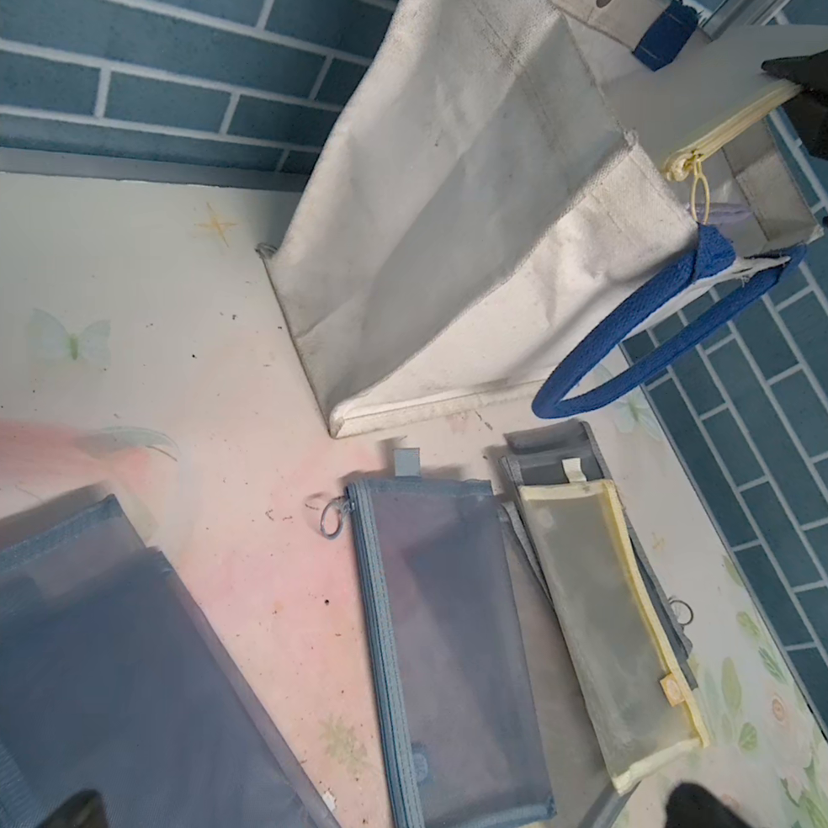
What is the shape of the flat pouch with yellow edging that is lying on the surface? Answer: It is a long, narrow rectangle.
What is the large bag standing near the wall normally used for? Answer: Carrying belongings
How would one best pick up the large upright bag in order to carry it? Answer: Lift it by its blue handles.
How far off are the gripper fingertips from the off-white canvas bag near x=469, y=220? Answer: 28.6 cm
